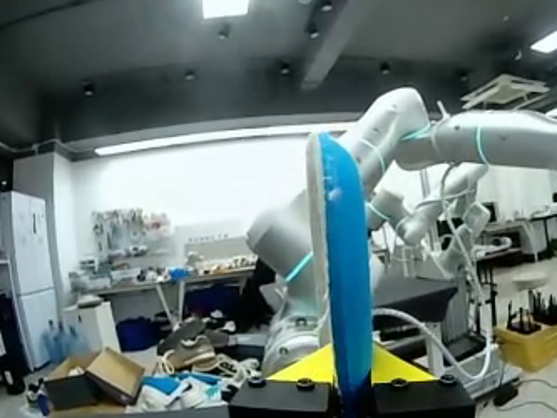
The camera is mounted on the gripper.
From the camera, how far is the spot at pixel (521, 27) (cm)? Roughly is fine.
333
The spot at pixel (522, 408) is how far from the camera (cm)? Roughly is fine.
124
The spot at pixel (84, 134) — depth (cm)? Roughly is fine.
424
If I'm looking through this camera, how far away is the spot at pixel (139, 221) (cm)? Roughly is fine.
470
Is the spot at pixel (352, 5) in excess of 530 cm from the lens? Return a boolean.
False
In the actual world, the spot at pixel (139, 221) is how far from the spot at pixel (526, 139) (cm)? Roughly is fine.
488
